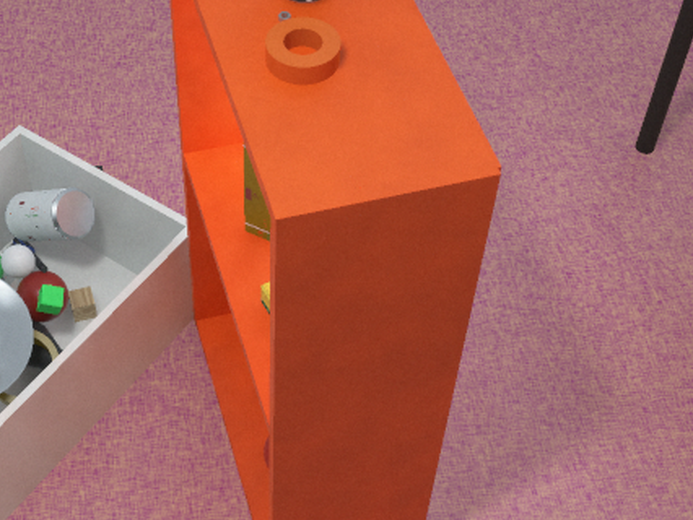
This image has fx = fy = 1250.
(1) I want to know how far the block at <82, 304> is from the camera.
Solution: 1.62 m
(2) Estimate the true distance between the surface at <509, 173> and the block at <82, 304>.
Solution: 0.66 m
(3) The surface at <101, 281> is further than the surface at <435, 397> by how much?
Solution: 0.49 m
